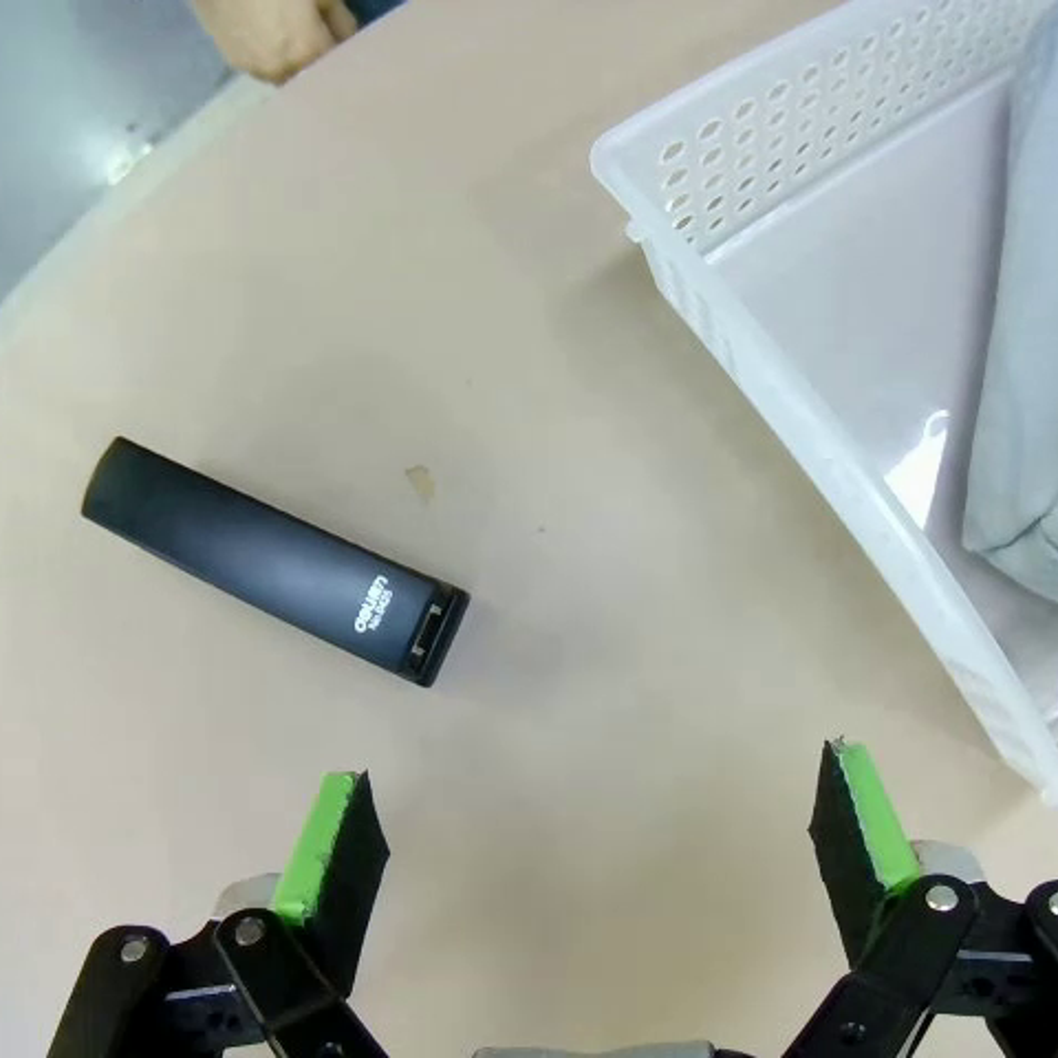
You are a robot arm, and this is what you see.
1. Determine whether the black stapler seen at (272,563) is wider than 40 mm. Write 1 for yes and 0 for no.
0
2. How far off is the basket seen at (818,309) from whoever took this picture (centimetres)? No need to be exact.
Roughly 25 cm from the viewpoint.
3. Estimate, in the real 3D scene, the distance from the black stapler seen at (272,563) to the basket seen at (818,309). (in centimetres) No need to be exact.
That's roughly 19 cm.
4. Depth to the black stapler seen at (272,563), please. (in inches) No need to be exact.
9 in or so.
